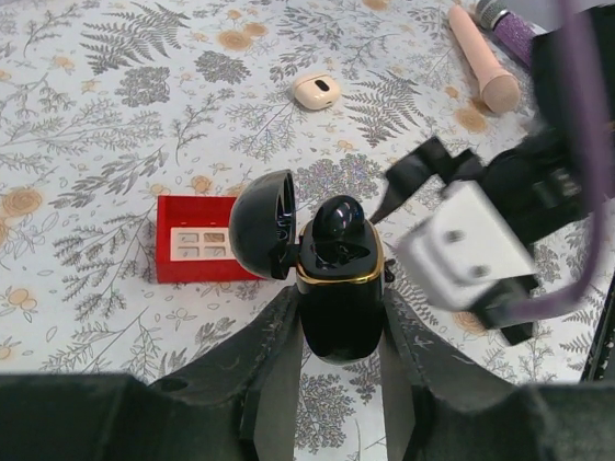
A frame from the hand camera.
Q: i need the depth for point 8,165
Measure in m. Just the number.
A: 0.418
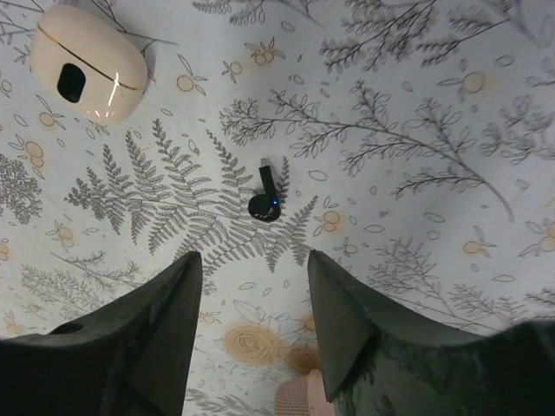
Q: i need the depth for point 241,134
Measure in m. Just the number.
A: 0.197
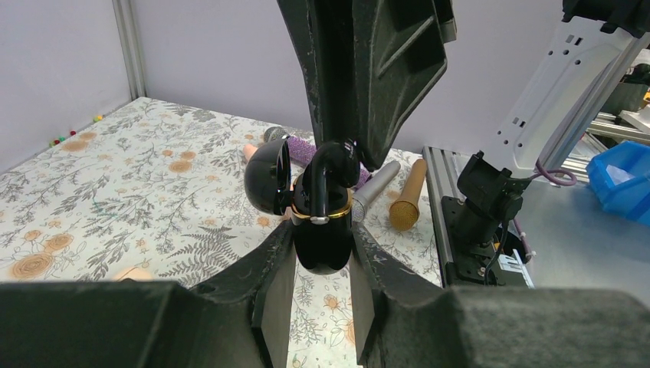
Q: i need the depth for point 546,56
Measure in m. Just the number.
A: 0.400
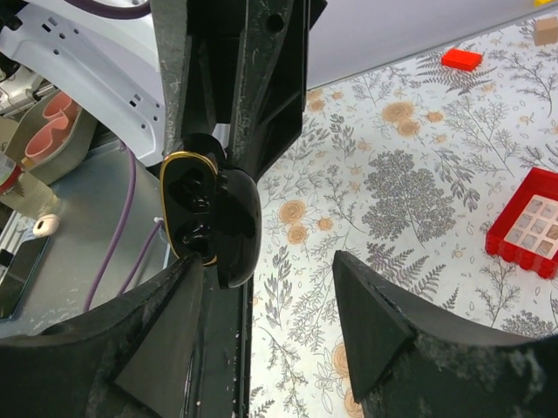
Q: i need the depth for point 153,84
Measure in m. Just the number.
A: 0.503
